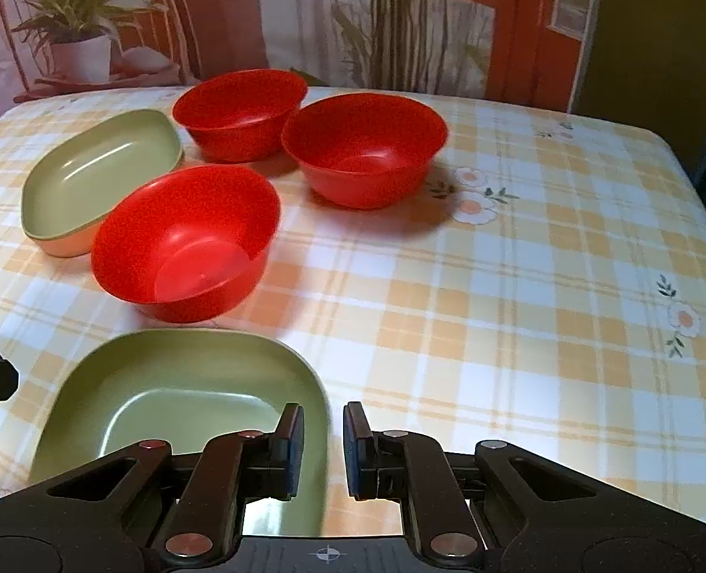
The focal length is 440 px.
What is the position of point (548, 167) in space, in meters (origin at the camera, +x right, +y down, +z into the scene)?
(0.171, -0.104, 0.356)

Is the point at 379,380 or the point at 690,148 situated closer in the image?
the point at 379,380

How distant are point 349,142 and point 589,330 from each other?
229 millimetres

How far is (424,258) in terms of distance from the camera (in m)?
0.29

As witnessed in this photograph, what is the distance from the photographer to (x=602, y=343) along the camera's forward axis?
240mm

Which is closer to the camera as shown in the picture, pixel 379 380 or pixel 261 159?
pixel 379 380

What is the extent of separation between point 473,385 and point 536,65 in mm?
402

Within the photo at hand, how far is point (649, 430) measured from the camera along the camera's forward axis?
0.20 meters

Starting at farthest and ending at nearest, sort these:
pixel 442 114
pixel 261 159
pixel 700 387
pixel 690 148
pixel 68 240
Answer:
pixel 690 148, pixel 442 114, pixel 261 159, pixel 68 240, pixel 700 387

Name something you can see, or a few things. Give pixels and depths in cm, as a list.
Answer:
- small green plate [187,387]: 22.5 cm
- printed backdrop [103,7]: 49.2 cm

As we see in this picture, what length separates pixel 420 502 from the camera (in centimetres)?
6.6

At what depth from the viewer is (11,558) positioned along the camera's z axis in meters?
0.04

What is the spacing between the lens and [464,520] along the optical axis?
2.39 inches

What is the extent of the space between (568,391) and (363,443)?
0.17 m

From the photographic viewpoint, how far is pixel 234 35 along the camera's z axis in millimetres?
520

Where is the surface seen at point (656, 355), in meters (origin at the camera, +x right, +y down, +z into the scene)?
(0.191, 0.040, 0.233)

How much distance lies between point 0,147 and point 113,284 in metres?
0.44

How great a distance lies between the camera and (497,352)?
241mm
